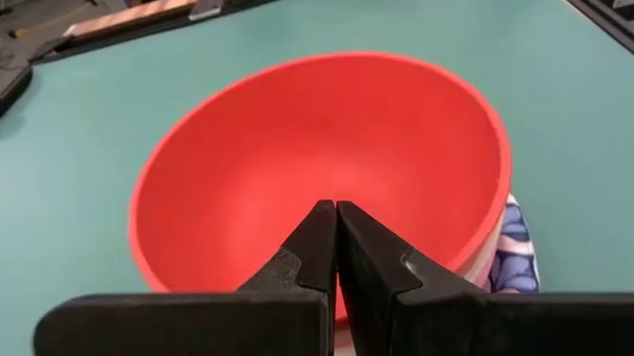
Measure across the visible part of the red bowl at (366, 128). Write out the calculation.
Physical size ≈ 14.6 cm
Opposite edges: (138, 184), (509, 152)
Size in the image = √((509 − 138)² + (184 − 152)²) = 372 px
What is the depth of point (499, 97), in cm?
30.3
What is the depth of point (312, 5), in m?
0.500
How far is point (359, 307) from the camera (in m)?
0.078
